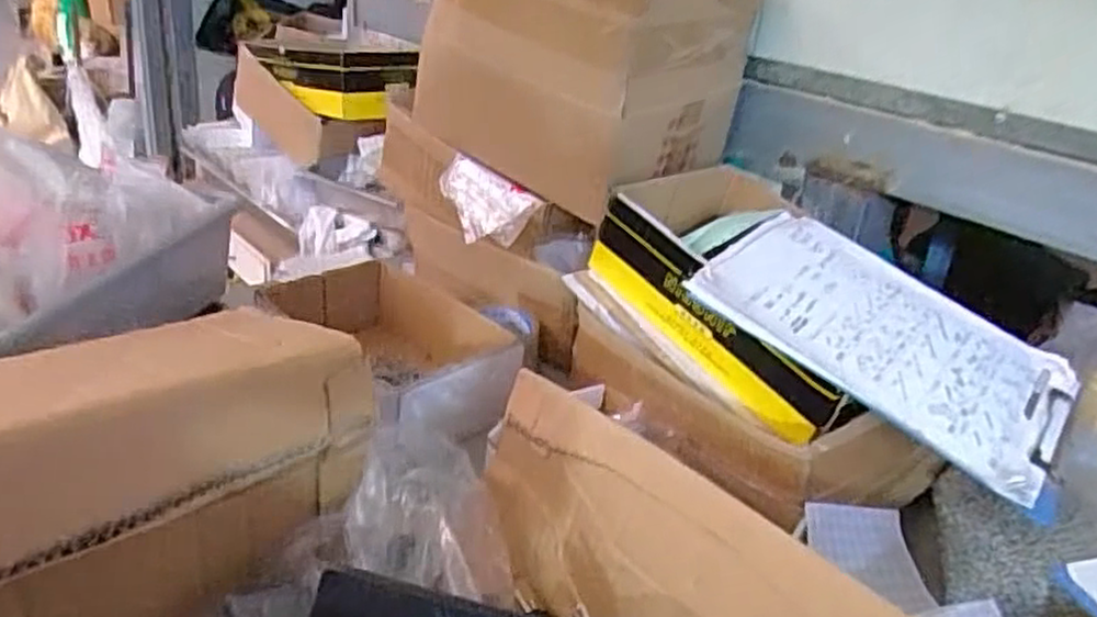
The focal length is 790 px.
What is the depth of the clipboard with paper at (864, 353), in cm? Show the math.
Opposite edges: (708, 261), (1048, 480)
Actual span ≈ 36.2 cm
Span in the image = sqrt((1048 - 708)^2 + (480 - 261)^2) = 404 px
Depth = focal length * actual span / span in the image = 790 * 36.2 / 404 = 70.8 cm
